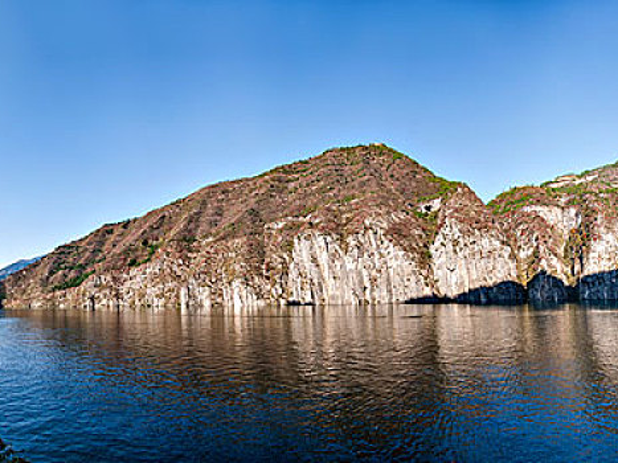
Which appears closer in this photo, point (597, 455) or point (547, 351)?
point (597, 455)

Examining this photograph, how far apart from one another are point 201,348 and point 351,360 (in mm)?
16841

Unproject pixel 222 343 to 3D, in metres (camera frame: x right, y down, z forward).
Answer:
(-9.92, 12.63, 53.36)

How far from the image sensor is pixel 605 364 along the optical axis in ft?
127

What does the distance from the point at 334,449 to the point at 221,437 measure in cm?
496

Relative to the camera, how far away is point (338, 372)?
35.5m

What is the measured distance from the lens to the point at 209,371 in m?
35.9

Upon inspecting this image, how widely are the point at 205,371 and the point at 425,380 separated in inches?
623

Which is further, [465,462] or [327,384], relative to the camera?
[327,384]

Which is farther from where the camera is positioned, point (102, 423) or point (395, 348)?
point (395, 348)

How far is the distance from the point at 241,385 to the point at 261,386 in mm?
1348

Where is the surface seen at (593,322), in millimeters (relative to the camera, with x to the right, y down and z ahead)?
(39454, 12761, 73234)

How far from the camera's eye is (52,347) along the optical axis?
51821mm

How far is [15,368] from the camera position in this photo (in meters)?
37.8

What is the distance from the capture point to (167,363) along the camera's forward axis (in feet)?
131

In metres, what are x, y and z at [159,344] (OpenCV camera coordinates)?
(-17.29, 12.97, 53.19)

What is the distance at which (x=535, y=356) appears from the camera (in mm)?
42134

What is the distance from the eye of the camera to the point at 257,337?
5852 centimetres

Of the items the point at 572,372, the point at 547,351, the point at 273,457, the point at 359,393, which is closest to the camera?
the point at 273,457

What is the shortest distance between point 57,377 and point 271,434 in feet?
70.0

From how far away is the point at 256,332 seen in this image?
65079mm

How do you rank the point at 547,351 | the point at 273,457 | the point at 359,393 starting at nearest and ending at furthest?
the point at 273,457 → the point at 359,393 → the point at 547,351

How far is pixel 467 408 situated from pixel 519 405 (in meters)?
2.86
